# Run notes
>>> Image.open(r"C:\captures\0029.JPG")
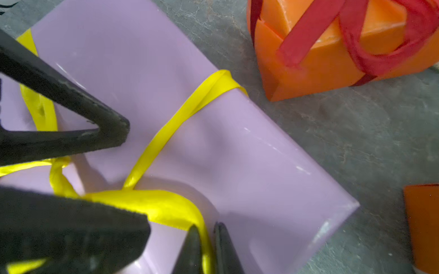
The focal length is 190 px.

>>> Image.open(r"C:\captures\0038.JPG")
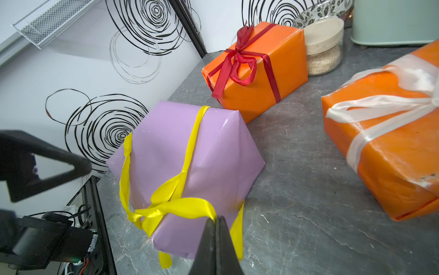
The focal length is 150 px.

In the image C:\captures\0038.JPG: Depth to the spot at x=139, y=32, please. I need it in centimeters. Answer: Roughly 61.6 cm from the viewpoint.
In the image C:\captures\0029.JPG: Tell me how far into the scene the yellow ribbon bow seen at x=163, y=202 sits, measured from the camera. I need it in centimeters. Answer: I'd say 9.9 cm.
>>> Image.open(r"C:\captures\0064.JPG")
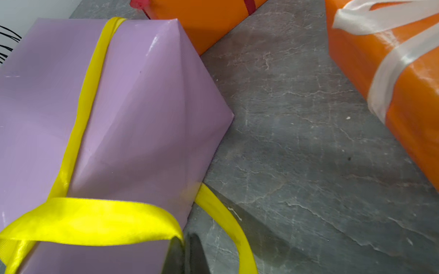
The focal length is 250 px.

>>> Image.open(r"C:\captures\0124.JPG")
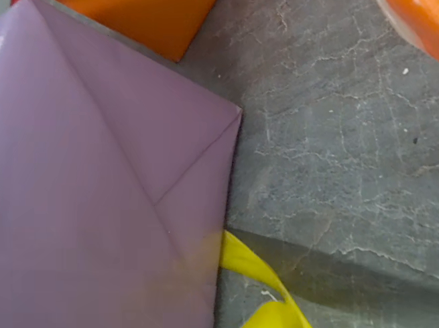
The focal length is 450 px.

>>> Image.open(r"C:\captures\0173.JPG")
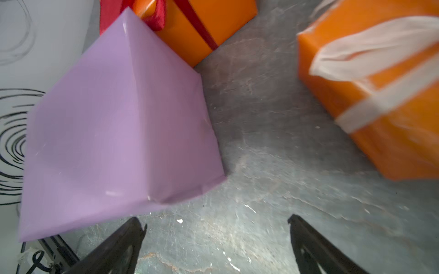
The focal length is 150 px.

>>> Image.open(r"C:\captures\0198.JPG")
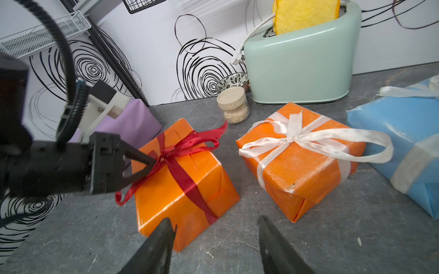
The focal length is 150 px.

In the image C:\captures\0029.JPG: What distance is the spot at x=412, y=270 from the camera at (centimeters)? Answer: The depth is 20.6 cm.
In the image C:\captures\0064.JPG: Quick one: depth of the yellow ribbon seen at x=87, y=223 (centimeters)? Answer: 10.5 cm or so.
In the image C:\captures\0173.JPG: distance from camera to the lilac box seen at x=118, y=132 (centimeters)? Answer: It's roughly 12.5 cm from the lens.
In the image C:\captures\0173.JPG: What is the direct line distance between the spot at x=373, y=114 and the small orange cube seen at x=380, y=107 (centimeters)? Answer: They're about 0.5 cm apart.
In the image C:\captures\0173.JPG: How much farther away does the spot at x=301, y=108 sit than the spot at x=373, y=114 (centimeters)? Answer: About 8.5 cm.
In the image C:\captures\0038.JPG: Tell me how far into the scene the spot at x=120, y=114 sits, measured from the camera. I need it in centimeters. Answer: Estimated at 63.9 cm.
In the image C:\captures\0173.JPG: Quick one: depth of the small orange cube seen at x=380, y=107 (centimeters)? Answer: Maybe 9.7 cm.
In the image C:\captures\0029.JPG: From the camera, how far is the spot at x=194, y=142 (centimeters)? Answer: Close to 10.9 cm.
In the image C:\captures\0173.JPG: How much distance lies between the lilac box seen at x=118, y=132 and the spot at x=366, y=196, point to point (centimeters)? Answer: Looks like 23.8 cm.
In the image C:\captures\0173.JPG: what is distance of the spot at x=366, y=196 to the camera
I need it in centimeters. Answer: It's 15.2 cm away.
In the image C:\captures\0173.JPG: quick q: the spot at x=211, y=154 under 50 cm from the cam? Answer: yes
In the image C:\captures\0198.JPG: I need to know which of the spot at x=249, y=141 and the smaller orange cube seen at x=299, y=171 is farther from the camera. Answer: The spot at x=249, y=141 is more distant.
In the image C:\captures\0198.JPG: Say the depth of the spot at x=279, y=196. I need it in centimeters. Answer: Estimated at 21.5 cm.
